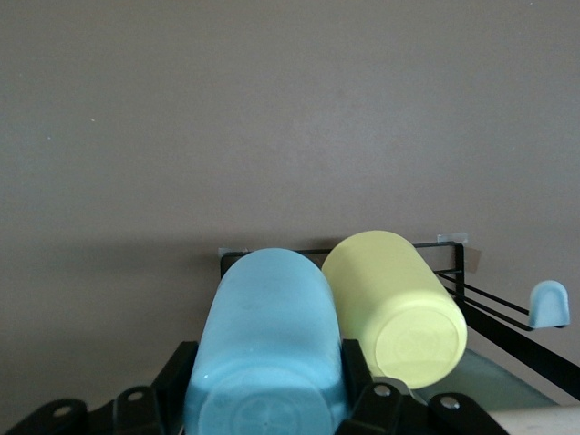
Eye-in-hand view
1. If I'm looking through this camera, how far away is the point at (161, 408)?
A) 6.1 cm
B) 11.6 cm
B
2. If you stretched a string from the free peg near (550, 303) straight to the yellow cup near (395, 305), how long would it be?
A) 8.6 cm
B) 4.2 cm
A
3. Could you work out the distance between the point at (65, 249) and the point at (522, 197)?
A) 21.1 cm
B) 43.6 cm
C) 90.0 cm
B
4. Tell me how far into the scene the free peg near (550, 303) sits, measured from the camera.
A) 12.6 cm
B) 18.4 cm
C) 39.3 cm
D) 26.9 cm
B
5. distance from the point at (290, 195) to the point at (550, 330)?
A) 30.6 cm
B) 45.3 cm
A
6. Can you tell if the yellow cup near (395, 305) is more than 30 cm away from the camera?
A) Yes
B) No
B
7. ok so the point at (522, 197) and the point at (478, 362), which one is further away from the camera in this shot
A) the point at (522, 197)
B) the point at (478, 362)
A
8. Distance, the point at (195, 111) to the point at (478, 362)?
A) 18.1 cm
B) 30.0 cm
B
